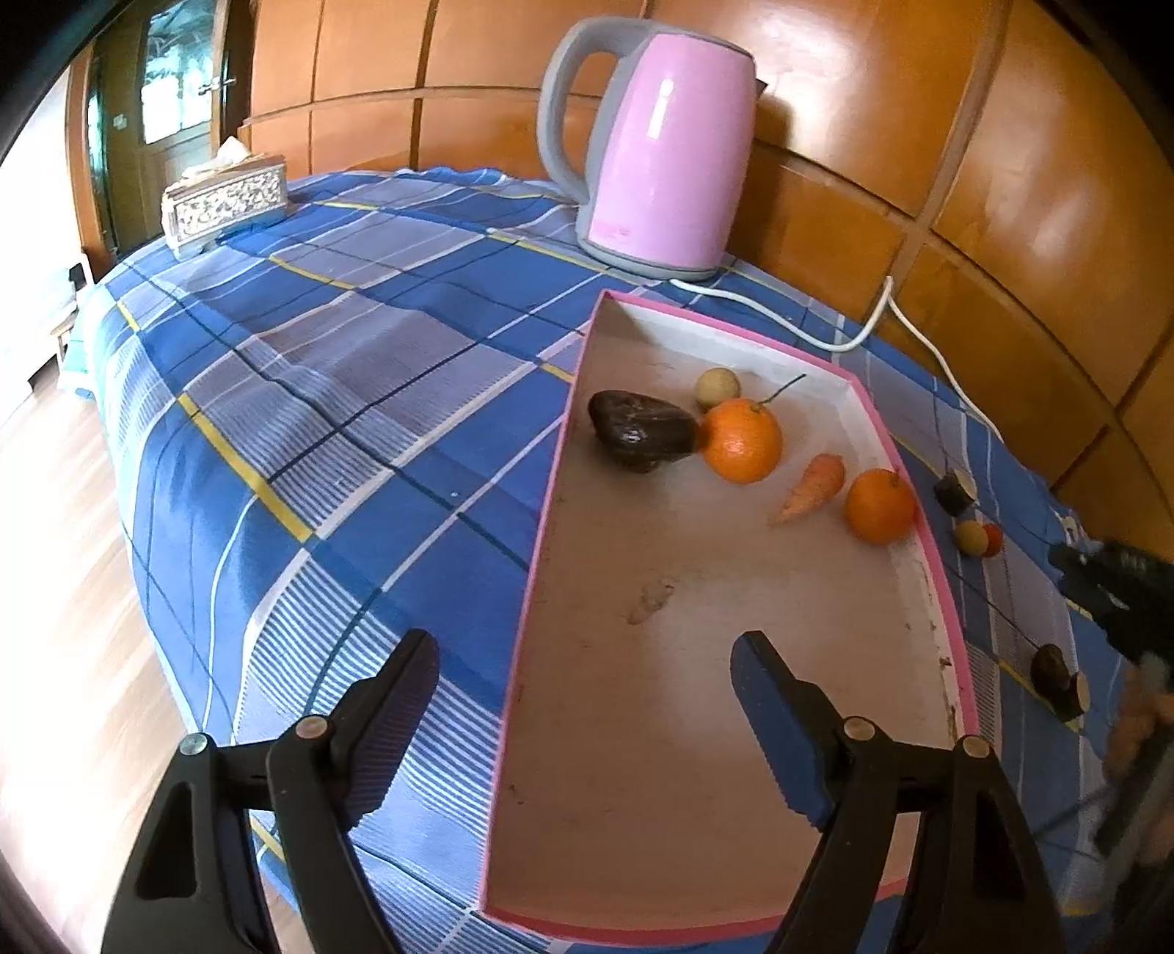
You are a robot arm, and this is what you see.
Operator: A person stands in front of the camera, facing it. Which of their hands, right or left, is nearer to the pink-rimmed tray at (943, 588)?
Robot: left
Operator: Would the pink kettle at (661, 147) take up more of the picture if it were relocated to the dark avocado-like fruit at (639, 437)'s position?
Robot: yes
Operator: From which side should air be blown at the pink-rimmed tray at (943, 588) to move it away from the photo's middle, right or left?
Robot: left
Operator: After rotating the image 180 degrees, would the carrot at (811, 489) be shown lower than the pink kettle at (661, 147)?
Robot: no
